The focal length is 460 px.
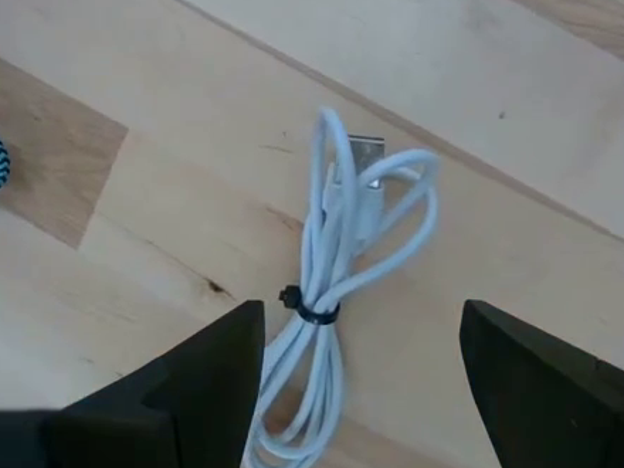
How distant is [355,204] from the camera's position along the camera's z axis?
11.7 centimetres

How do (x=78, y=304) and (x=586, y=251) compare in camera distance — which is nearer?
(x=586, y=251)

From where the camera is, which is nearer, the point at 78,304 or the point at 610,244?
the point at 610,244

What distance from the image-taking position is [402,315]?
0.149 m

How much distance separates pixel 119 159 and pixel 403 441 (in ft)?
0.442

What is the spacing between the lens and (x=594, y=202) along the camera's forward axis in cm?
13.8

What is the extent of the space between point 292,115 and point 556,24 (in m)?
0.082

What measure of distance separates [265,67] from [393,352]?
0.100 metres

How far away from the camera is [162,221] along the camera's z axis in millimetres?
154

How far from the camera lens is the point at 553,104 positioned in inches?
5.32

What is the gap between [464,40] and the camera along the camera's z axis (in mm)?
136

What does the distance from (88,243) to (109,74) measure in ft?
0.184

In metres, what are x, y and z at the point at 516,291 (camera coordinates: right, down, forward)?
(0.065, 0.018, 0.144)

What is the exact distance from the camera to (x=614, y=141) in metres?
0.135

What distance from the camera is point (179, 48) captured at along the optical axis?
14.5 centimetres

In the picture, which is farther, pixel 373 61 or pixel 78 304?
pixel 78 304

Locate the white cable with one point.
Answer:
(338,288)

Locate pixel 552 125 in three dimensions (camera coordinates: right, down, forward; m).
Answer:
(0.072, -0.033, 0.136)
